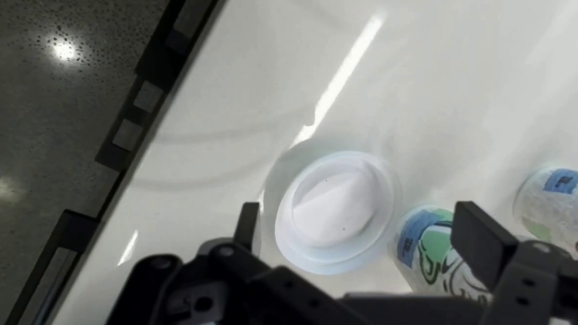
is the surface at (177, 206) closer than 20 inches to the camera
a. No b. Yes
b
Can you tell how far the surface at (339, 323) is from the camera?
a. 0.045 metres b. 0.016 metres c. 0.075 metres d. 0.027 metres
c
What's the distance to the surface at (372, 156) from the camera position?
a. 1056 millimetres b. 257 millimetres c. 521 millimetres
b
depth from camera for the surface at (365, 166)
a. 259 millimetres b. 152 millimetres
a
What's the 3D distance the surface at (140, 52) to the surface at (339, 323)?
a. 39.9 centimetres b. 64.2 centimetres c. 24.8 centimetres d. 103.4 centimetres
d
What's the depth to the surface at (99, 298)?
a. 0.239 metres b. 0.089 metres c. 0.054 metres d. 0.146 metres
a
